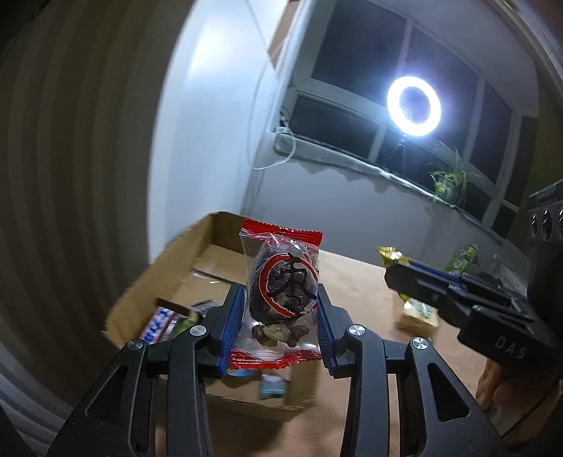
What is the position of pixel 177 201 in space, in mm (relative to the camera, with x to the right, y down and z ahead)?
(-115, -38, 229)

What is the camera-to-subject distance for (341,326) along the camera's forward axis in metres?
0.081

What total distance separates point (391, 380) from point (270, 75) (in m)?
0.701

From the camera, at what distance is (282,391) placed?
0.161m

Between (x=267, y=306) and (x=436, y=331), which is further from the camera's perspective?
(x=436, y=331)

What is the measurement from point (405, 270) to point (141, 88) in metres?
0.222

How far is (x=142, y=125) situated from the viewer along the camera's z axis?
12.4 centimetres

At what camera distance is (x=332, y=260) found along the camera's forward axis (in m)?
0.425

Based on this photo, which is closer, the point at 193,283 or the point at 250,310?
the point at 250,310

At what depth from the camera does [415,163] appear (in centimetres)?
83.8

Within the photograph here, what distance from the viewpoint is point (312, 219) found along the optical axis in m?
0.855

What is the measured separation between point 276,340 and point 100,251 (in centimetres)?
22.1

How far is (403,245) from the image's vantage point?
0.882 m

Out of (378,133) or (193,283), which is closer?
(193,283)

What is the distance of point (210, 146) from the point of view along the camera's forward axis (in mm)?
282

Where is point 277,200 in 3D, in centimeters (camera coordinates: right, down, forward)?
(-0.1, -13.1, 83.5)

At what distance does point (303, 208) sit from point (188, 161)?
64.9 cm

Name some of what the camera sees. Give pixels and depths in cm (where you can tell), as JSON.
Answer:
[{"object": "blue-and-white bar", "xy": [158, 324], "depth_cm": 16.5}, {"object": "yellow packet", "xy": [391, 255], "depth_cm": 13.2}, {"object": "green packet", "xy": [460, 259], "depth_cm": 84.6}, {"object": "ring light", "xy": [412, 105]}, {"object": "open cardboard box", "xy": [148, 281], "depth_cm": 17.8}]
